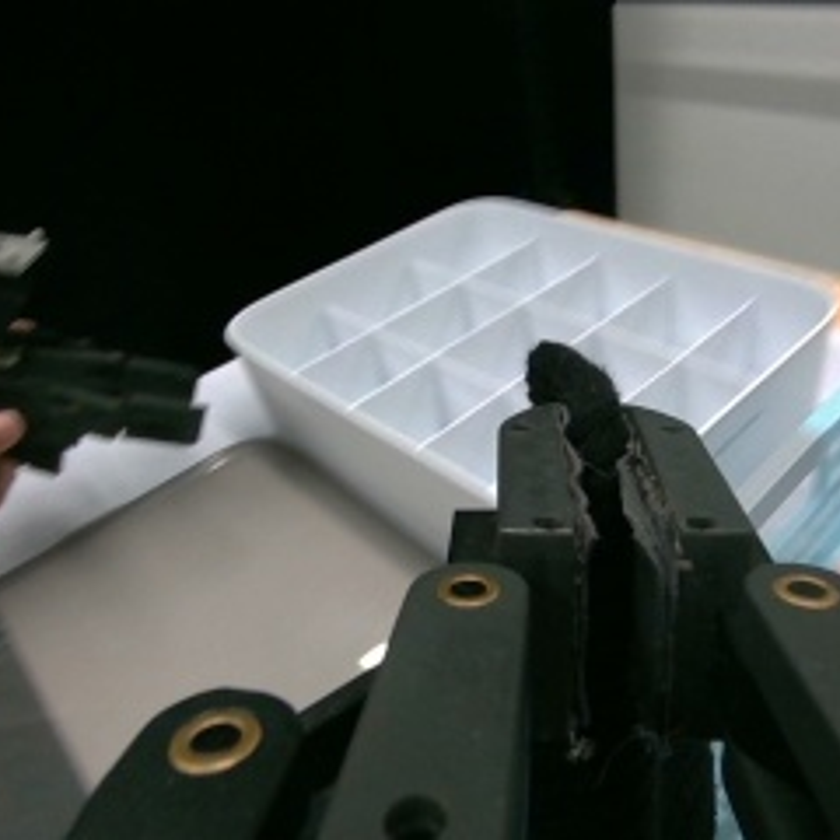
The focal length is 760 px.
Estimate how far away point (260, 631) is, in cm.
37.5
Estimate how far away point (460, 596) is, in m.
0.07
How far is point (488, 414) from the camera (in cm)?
41.5
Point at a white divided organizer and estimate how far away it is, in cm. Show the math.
Position in the image: (383, 348)
Opposite edges: (278, 423), (832, 286)
Size in the image = sqrt((832 - 278)^2 + (423 - 286)^2) = 571 px
Real size ≈ 33.3 cm
Depth = focal length * real size / size in the image = 760 * 33.3 / 571 = 44.3 cm
